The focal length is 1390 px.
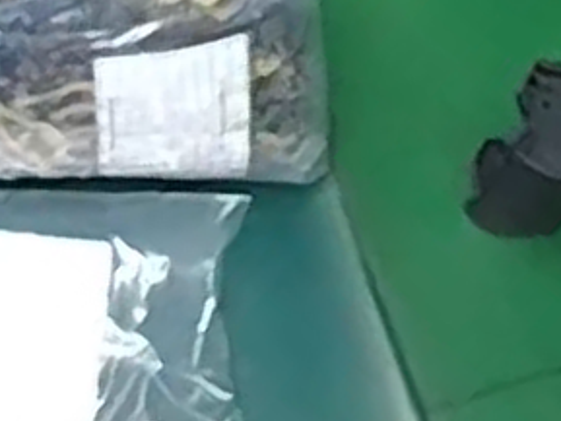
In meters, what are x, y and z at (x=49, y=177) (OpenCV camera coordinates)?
(-0.077, -0.011, 0.461)

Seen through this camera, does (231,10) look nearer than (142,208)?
Yes

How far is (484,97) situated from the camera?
0.531 metres

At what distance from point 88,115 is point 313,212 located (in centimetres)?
9.3

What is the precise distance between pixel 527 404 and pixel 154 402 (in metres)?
0.127

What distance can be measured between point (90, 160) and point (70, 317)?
0.053m

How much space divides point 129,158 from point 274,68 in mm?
55

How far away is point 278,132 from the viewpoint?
0.463 m

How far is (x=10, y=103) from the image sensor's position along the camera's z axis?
42.3 centimetres

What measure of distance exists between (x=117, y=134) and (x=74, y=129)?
14 millimetres

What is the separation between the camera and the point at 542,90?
0.453 m

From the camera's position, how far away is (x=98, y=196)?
0.467m

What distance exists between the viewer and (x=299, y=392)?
1.507 feet

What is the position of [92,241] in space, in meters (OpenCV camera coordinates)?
(-0.064, 0.011, 0.471)

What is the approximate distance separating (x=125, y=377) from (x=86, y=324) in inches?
0.94

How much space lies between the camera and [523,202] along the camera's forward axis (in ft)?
1.629

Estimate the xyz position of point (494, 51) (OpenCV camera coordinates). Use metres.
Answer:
(0.083, -0.062, 0.543)

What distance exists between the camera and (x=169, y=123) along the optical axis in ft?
1.442

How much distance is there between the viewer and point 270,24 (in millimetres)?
434
